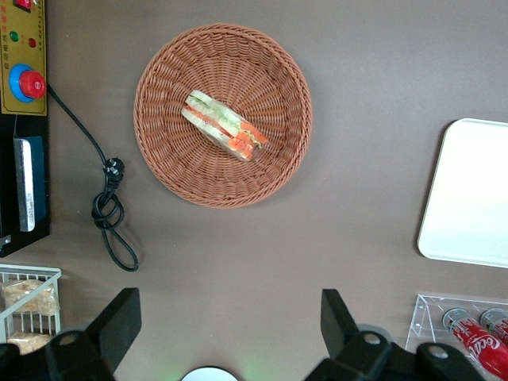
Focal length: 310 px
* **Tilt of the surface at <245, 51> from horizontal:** 59°
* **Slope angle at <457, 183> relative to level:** 1°
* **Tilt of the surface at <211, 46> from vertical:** 30°
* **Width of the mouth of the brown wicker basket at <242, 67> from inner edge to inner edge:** 0.274 metres
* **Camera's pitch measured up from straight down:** 12°
